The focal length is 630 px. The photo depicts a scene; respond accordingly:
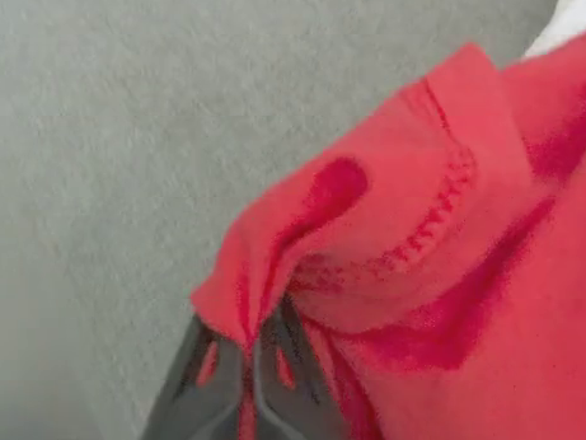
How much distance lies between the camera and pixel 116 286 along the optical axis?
21.2cm

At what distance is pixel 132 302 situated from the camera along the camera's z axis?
0.680 ft

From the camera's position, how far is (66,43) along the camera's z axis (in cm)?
26.9

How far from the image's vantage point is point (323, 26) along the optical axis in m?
0.232

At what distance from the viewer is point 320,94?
8.59 inches

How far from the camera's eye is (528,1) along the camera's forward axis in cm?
21.5

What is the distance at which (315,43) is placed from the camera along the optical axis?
0.229m

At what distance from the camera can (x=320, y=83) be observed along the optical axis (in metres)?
0.221

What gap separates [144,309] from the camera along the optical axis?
205mm
